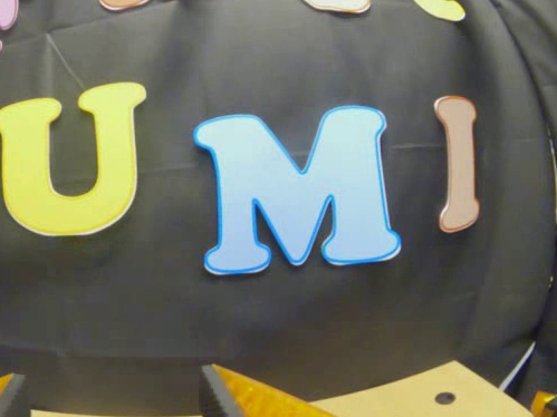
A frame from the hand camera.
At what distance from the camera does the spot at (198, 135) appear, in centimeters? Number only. 72.0
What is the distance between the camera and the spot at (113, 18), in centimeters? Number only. 76.2
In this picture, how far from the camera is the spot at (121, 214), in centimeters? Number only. 69.4
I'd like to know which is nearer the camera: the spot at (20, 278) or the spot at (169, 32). spot at (20, 278)
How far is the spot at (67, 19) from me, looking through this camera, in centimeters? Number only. 73.6
